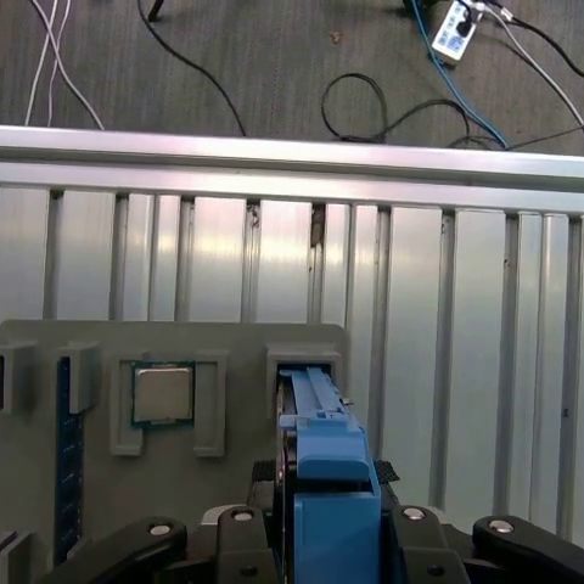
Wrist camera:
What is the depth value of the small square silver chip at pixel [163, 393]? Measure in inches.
10.7 in, roughly.

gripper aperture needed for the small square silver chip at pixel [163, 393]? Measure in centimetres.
I'd estimate 3.2 cm.

